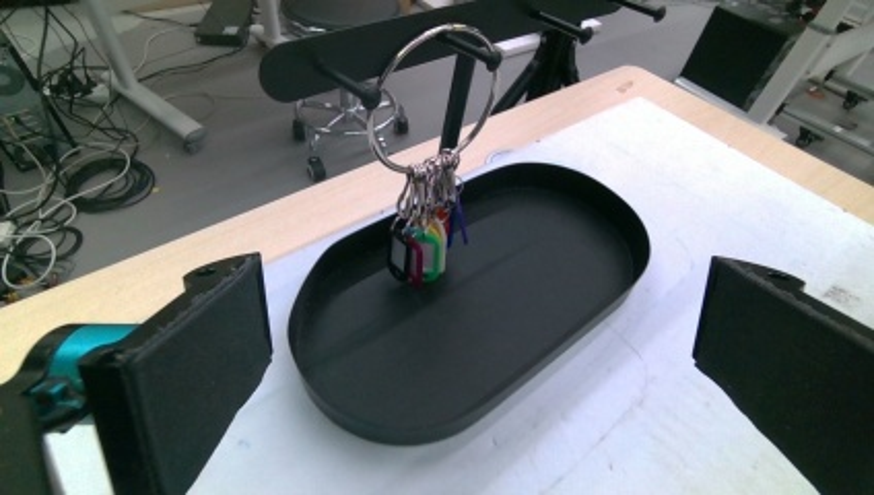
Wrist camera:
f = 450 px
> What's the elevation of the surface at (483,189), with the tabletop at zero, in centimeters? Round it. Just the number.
3
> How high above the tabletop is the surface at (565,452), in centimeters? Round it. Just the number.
0
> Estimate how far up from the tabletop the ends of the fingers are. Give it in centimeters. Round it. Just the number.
19
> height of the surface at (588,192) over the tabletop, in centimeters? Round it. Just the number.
3
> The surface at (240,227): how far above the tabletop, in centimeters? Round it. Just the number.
0
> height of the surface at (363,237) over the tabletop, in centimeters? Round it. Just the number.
4
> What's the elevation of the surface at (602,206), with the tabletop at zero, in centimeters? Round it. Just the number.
2
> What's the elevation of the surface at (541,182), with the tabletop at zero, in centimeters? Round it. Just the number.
2
